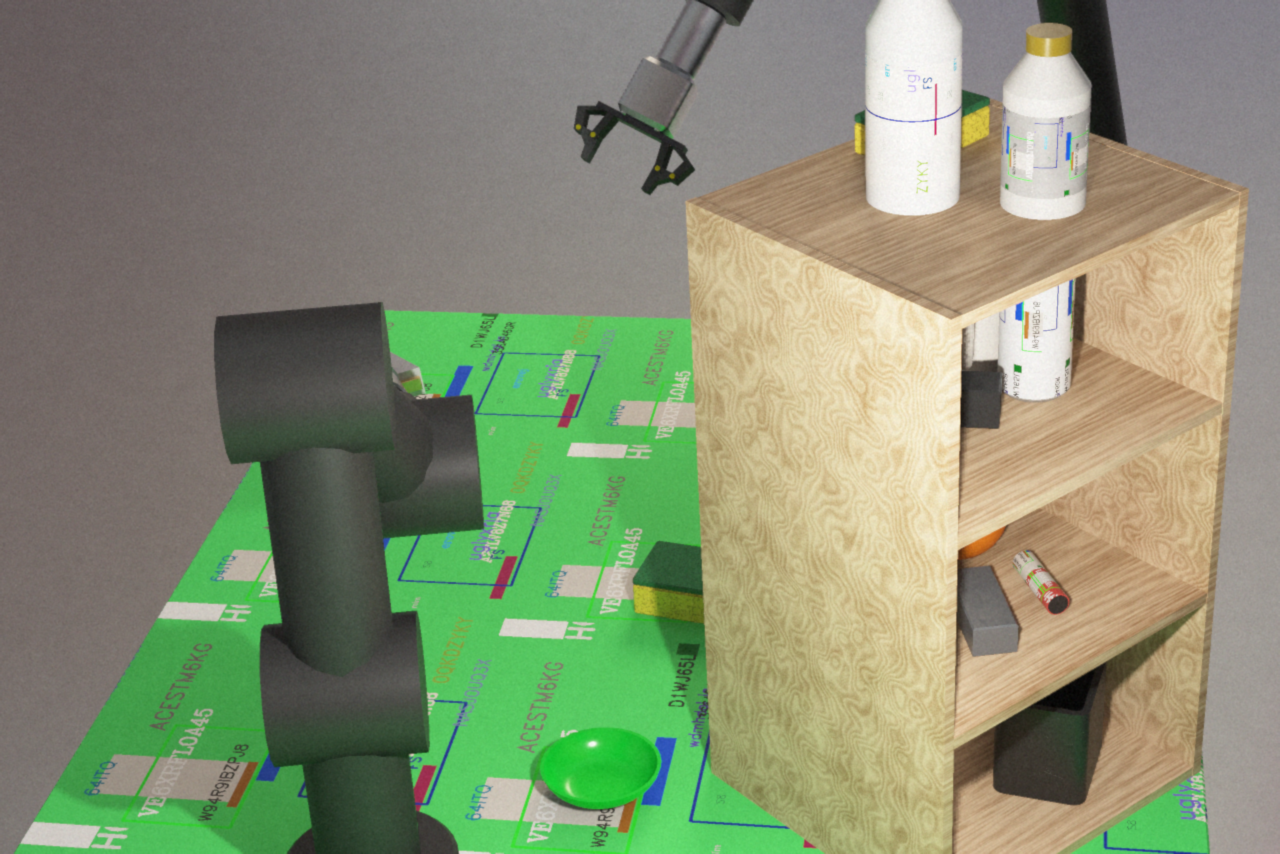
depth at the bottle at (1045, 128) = 5.0 feet
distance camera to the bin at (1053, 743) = 5.8 feet
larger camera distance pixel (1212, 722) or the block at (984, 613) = Pixel (1212, 722)
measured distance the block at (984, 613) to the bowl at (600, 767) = 1.2 feet
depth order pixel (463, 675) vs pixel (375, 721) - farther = Pixel (463, 675)
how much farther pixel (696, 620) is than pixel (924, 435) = 1.8 feet
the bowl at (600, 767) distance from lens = 6.1 feet
